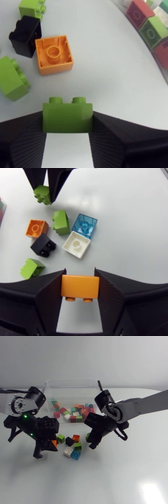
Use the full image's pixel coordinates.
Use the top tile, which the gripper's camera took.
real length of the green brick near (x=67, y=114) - 30 millimeters
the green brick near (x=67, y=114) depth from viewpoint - 84 millimeters
